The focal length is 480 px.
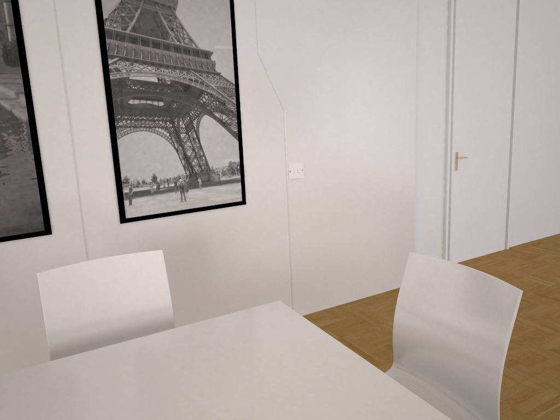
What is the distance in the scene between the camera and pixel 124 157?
8.85 ft

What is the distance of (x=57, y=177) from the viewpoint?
2.56 meters

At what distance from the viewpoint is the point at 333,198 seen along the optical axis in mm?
3456

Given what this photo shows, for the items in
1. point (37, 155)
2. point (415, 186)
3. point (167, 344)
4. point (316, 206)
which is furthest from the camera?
point (415, 186)

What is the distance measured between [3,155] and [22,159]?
0.09 meters

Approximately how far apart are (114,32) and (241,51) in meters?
0.75

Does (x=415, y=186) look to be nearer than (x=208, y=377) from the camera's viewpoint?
No

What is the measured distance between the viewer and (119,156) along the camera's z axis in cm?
268

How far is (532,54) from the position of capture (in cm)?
451

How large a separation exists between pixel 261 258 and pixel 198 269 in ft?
1.46

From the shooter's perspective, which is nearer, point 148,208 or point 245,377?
point 245,377

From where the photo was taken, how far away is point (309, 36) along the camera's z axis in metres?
3.16

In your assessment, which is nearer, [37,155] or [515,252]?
[37,155]

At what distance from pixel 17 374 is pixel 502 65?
431 cm

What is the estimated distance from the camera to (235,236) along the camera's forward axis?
10.2 feet

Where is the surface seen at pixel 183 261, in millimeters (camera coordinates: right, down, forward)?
(-593, 377, 2979)

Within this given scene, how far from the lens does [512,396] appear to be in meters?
2.45

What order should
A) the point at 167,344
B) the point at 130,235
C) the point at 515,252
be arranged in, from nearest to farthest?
1. the point at 167,344
2. the point at 130,235
3. the point at 515,252

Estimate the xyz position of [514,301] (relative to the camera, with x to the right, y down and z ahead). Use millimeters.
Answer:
(713, 310, 1475)

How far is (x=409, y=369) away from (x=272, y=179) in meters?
1.64

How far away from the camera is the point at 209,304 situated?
3111 mm

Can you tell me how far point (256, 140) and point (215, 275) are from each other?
90 cm

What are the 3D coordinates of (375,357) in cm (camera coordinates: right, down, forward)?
(57, 94, 288)
